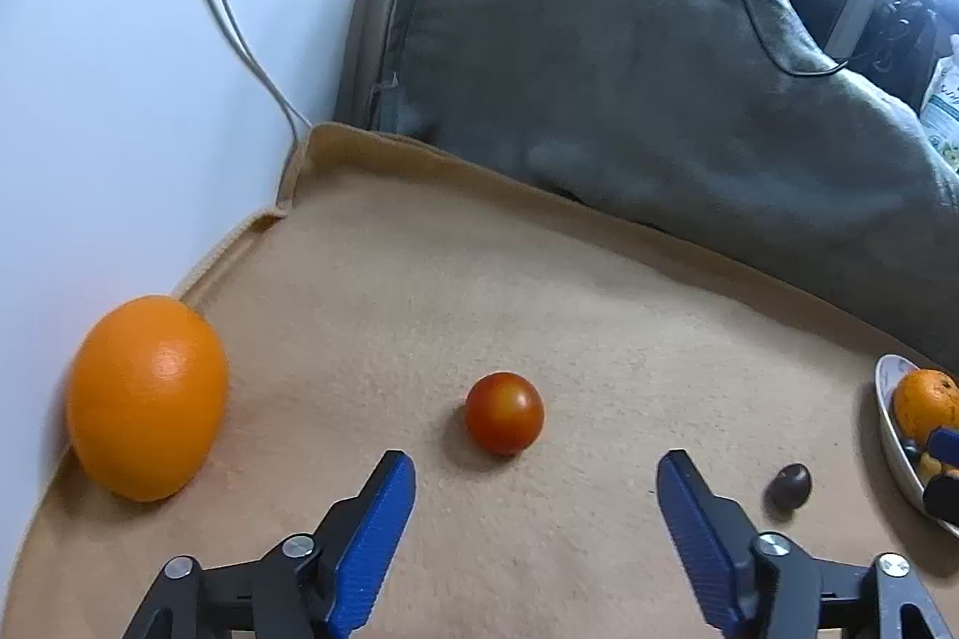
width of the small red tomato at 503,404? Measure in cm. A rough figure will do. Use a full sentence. The small red tomato at 503,404 is roughly 3cm across.
